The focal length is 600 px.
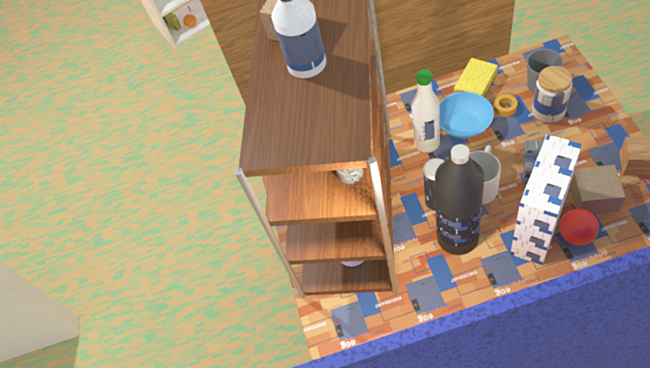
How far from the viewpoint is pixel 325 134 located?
0.89m

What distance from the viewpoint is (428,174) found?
4.008ft

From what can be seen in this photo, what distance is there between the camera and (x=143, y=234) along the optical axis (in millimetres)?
2398

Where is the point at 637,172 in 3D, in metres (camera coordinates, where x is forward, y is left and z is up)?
(1.283, -0.663, 0.024)

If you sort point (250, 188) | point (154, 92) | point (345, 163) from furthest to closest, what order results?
point (154, 92), point (250, 188), point (345, 163)

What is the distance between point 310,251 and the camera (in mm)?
1134

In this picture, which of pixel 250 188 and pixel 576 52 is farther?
pixel 576 52

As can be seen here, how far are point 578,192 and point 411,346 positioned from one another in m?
0.64

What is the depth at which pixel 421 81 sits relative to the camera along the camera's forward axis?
1235mm

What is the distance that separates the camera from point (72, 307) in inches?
89.57

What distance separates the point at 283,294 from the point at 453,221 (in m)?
1.13

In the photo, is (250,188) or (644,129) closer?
(250,188)

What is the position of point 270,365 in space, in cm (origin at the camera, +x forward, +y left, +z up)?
(202.5, 18.1, -60.7)

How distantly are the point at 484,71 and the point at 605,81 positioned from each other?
47.54 inches

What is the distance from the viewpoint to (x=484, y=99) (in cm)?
141.5

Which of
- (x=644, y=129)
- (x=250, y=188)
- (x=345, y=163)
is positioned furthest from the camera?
(x=644, y=129)

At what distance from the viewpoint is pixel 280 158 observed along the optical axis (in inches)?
34.60

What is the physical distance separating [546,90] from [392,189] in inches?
15.68

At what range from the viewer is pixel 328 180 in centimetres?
102.8

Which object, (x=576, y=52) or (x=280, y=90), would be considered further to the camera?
(x=576, y=52)

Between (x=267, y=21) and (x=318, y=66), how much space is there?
119mm

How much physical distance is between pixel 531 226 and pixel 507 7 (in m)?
0.94

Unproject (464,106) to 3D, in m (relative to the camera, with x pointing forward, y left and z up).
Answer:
(1.450, -0.335, 0.186)
